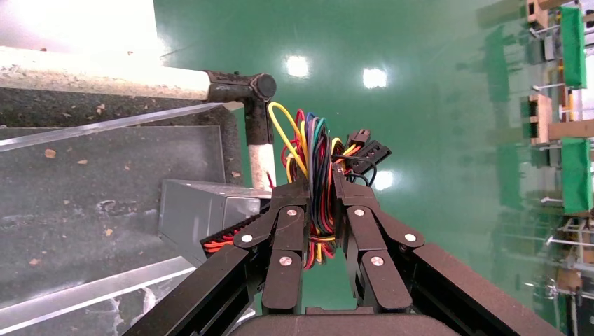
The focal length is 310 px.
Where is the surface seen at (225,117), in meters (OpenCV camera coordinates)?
(-0.089, -0.064, 0.370)

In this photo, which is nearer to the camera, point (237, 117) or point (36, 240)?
point (36, 240)

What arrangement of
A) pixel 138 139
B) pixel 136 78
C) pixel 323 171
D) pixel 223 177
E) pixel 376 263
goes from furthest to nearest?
pixel 223 177 → pixel 138 139 → pixel 136 78 → pixel 323 171 → pixel 376 263

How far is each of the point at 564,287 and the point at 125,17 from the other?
5.508m

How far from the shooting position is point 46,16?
1.227 feet

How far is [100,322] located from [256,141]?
8.96 inches

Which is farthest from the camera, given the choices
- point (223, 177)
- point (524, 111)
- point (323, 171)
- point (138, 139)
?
point (524, 111)

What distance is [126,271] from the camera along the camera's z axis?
0.299 m

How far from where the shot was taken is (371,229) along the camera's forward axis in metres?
0.103

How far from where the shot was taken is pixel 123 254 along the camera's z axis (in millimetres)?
297

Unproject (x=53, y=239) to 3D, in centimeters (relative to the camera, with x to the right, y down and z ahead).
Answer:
(-21.1, 5.8, 26.0)

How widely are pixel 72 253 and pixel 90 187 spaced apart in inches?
2.35

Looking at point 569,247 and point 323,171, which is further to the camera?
point 569,247

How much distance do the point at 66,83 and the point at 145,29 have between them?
281mm

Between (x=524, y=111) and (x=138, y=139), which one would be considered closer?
(x=138, y=139)

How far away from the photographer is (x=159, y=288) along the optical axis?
31.9 cm

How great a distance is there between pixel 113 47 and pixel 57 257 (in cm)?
29.6

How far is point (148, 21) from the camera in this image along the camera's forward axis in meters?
0.452

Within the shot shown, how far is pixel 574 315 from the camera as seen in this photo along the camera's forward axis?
4112 mm

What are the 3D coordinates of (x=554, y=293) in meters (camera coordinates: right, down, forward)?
(3.640, 1.749, 4.316)

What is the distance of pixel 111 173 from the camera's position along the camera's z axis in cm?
28.9

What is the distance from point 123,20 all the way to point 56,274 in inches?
13.72

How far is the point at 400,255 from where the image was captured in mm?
99
